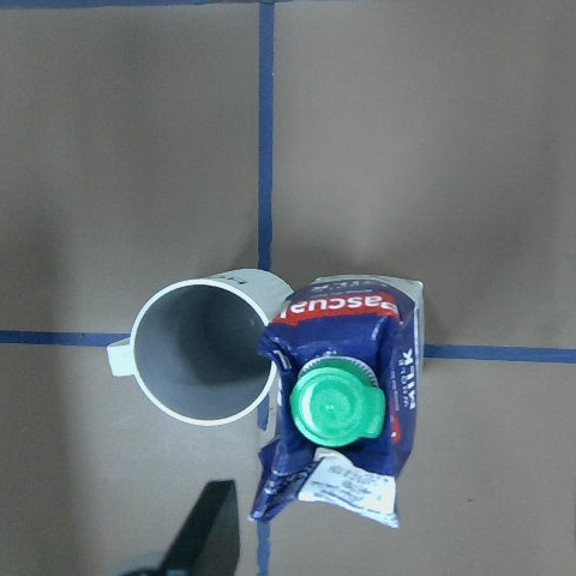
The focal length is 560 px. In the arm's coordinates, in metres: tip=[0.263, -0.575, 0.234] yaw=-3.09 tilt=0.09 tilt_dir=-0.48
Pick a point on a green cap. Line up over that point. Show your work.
Green cap: pixel (337, 396)
Going straight down, the gripper lands at: (406, 440)
Gap right in the image ≈ -0.023 m
Gap up in the image ≈ 0.018 m
Image right, in the arm's axes = (cos(yaw), sin(yaw)) = (cos(-3.09), sin(-3.09)) = (-0.999, -0.052)
Image up, in the arm's axes = (-sin(yaw), cos(yaw)) = (0.052, -0.999)
Move = gap right × image right + gap up × image up = -0.023 × (-0.999, -0.052) + 0.018 × (0.052, -0.999) = (0.024, -0.017) m
Goal = tip + move = (0.263, -0.575) + (0.024, -0.017) = (0.287, -0.592) m
Length of the move = √(0.024² + (-0.017)²) = 0.029 m
Already lined up (within 0.02 m)? 0.029 ≥ 0.02, so no
